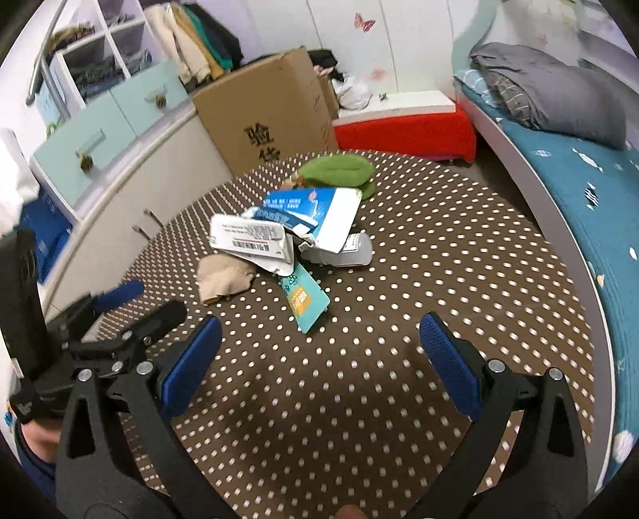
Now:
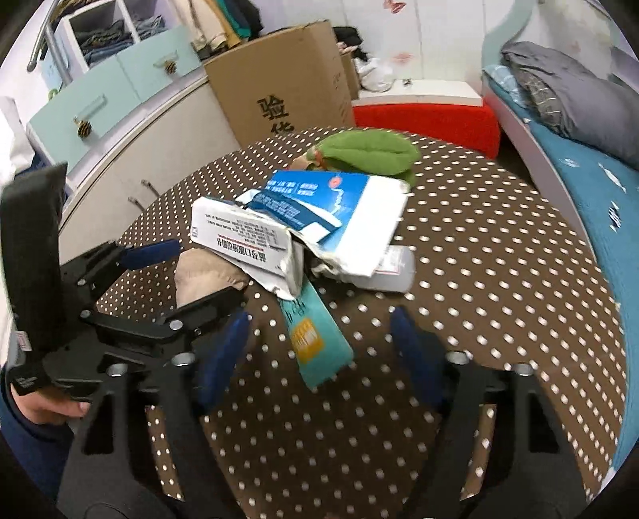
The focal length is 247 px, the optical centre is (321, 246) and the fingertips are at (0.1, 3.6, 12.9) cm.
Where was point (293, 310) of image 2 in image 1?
[290, 282]
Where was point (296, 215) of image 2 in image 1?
[287, 220]
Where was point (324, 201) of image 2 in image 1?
[306, 210]
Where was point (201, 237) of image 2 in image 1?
[220, 243]
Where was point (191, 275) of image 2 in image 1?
[212, 274]
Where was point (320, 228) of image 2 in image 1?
[304, 227]
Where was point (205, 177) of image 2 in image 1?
[210, 202]
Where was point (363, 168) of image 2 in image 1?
[332, 183]
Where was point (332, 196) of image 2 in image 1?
[311, 206]
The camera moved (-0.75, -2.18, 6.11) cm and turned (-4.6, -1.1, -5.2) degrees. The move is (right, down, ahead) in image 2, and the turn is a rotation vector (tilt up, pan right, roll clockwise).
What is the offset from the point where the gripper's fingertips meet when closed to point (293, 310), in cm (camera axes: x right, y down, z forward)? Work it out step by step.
Same point in image 1: (290, 282)
Lens distortion: small
With the camera's turn undone = (290, 282) rotated by (4.6, 1.1, 5.2) degrees = (293, 259)
Shift in y = 259 - 310 = -51 px
Pixels from centre = 259 - 246 = 13 px
Depth = (focal length * move down - pixels from centre * move ahead) / shift = (247 * (-2.18) - 13 * 6.11) / (-51) = (-538.46 - 79.43) / (-51) = -617.89 / (-51) = 12.1 cm
Right of the camera ≈ -1.4 cm
Down from the camera ≈ 3.3 cm
Offset = (right, down, depth) - fingertips = (-1.4, 3.3, 12.1) - (0.1, 3.6, 12.9) = (-1.5, -0.3, -0.8) cm
Between the fingers? yes
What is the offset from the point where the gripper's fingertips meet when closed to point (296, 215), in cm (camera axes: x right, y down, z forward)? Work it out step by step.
Same point in image 1: (287, 220)
Lens distortion: small
With the camera's turn undone = (287, 220) rotated by (4.6, 1.1, 5.2) degrees = (295, 197)
Shift in y = 197 - 215 = -18 px
Pixels from centre = 197 - 246 = -49 px
Depth = (focal length * move down - pixels from centre * move ahead) / shift = (247 * (-2.18) - (-49) * 6.11) / (-18) = (-538.46 - (-299.39)) / (-18) = -239.07 / (-18) = 13.3 cm
Right of the camera = (x - centre x) * depth / focal length = (296 - 321) * 13.3 / 247 = -1.3 cm
Down from the camera = (y - centre y) * depth / focal length = (215 - 246) * 13.3 / 247 = -1.7 cm
Offset = (right, down, depth) - fingertips = (-1.3, -1.7, 13.3) - (0.1, 3.6, 12.9) = (-1.4, -5.3, 0.4) cm
Between the fingers? no
